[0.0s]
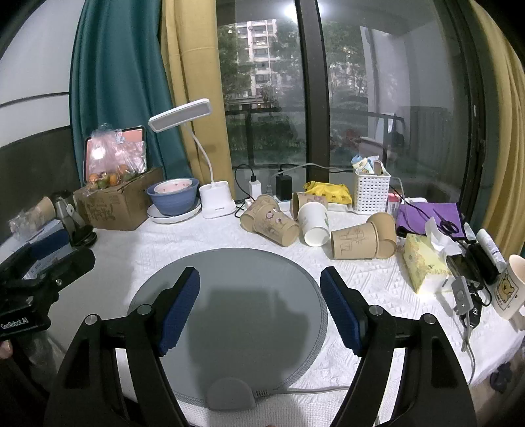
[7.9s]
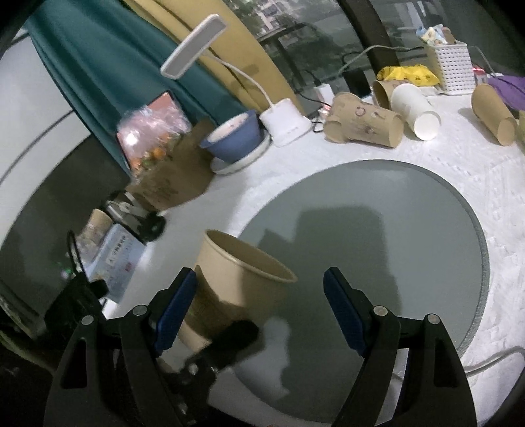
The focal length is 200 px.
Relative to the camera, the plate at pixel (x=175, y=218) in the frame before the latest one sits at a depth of 53.8 cm.
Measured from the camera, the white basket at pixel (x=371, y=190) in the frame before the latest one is 48.8 cm away.
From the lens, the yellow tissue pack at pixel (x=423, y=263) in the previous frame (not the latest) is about 25.2 cm away.
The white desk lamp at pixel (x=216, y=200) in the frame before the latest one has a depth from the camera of 59.9 cm.
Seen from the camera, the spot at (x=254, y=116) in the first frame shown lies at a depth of 64.9 cm.
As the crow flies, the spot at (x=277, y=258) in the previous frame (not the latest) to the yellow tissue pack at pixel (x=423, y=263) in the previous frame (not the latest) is 27.8 cm.
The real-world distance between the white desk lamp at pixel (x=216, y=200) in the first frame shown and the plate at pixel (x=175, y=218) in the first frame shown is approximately 13.5 cm.
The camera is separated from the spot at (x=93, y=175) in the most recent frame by 47.4 cm.
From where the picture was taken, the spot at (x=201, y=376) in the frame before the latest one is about 17.7 cm away.
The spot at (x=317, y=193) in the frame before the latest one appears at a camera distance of 54.9 cm.
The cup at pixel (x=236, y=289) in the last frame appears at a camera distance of 11.2 cm.
